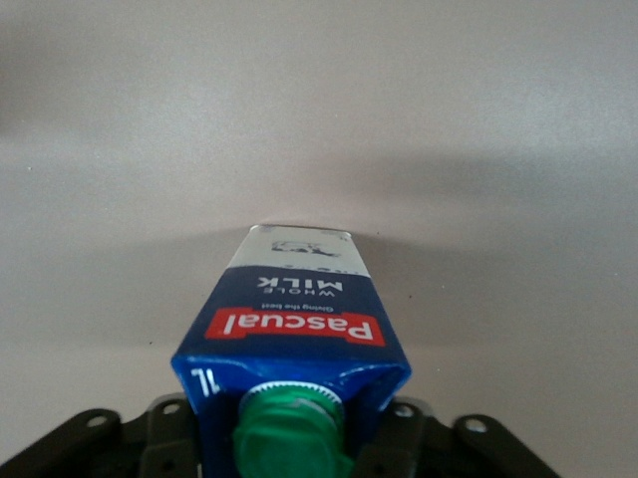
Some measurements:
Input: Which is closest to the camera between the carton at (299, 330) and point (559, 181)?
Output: carton at (299, 330)
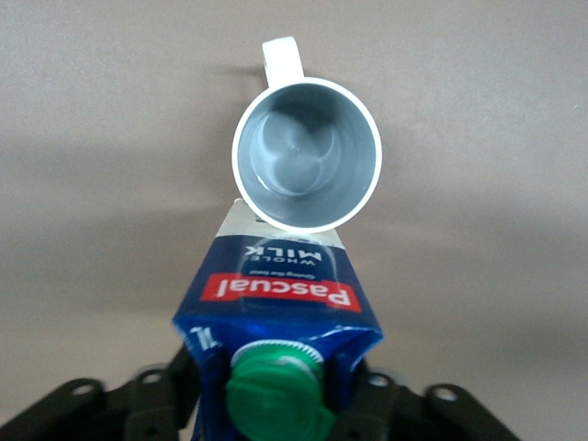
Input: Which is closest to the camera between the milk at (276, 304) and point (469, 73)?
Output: milk at (276, 304)
